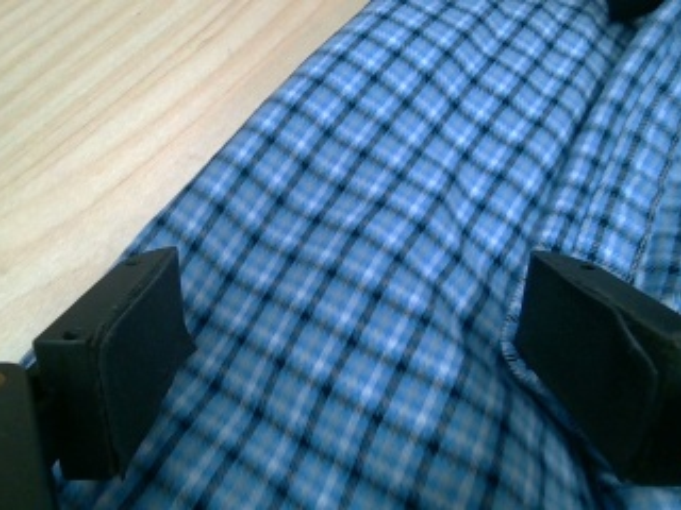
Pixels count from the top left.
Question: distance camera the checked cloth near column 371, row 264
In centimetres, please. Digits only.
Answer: 10.1

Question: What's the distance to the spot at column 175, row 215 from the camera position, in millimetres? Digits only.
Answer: 102

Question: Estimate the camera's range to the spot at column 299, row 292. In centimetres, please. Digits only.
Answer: 9.9

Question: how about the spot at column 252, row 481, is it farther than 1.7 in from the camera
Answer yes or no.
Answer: Yes

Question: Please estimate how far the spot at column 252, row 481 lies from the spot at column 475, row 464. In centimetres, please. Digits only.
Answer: 4.3

